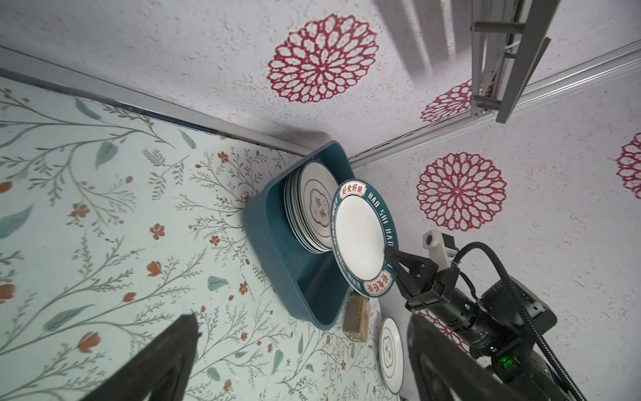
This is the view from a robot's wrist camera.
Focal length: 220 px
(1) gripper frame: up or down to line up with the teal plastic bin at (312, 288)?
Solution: down
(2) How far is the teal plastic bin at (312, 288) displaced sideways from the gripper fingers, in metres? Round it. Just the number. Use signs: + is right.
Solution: 0.03
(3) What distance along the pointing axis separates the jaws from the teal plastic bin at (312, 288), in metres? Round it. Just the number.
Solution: 0.26
